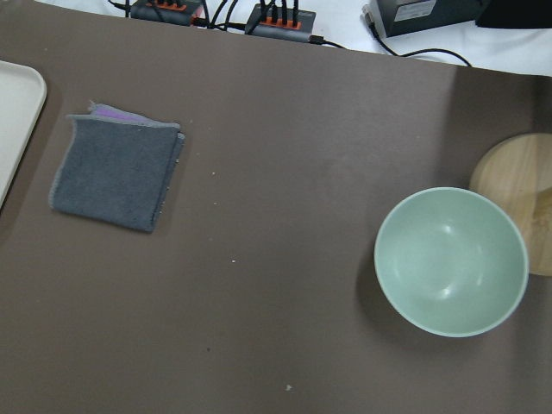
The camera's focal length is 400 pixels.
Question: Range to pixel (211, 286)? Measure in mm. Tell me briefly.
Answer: Maybe 423mm.

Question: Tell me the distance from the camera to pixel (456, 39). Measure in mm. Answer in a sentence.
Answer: The camera is 578mm from pixel (456, 39).

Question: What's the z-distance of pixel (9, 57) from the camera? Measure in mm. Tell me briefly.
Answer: Looks like 502mm.

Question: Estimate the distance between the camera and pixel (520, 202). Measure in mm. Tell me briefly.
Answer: 411mm from the camera.

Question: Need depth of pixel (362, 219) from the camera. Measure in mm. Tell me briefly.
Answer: 428mm or so.

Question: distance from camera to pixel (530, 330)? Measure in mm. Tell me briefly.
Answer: Close to 393mm.

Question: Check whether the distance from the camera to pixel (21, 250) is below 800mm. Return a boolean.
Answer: true

